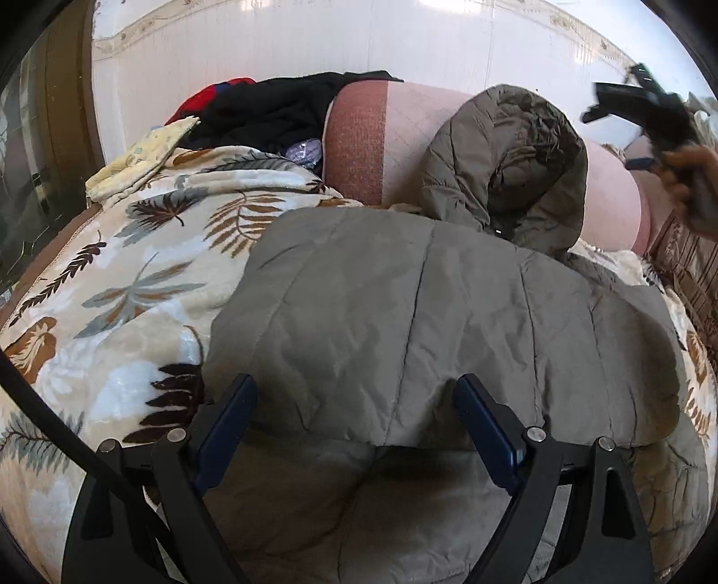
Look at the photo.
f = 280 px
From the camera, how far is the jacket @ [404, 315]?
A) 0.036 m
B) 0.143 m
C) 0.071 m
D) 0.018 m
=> B
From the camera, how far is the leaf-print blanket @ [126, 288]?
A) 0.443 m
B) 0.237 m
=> B
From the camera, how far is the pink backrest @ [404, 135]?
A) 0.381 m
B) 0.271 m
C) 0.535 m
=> A
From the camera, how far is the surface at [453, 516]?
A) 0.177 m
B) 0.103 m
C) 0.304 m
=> B
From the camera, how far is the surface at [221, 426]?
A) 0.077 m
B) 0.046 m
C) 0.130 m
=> A
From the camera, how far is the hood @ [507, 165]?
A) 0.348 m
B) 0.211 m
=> A
